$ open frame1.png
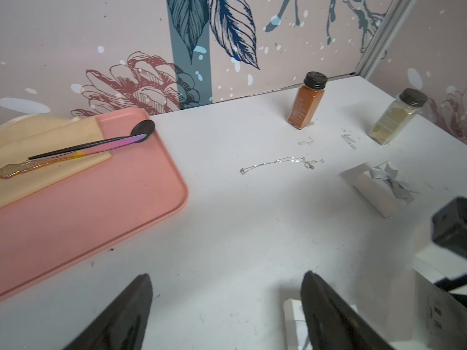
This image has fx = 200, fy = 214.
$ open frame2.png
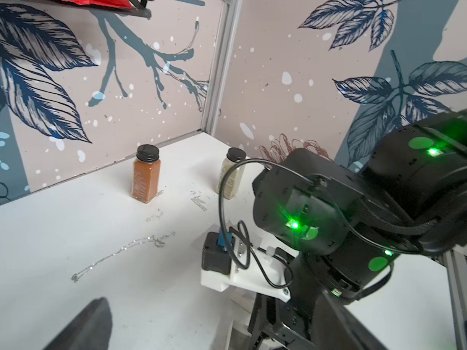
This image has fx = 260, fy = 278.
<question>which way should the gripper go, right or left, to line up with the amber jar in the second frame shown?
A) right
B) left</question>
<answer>B) left</answer>
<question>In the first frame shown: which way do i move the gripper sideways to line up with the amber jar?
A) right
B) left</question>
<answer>A) right</answer>
